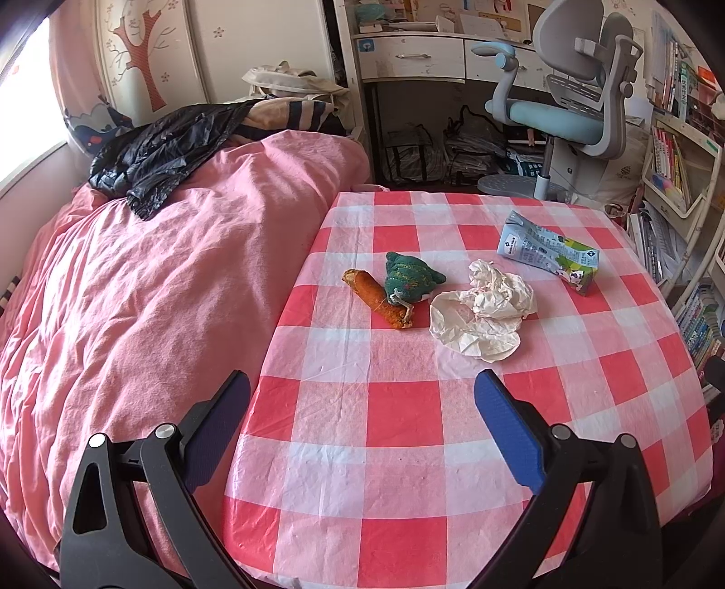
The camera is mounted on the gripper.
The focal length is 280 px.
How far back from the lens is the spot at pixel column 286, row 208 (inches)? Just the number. 14.7
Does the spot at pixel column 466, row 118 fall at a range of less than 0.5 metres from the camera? no
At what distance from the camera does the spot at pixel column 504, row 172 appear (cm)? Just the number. 127.7
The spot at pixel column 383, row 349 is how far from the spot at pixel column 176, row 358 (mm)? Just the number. 187
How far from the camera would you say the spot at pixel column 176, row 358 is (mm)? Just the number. 204
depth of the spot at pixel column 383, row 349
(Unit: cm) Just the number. 24.3
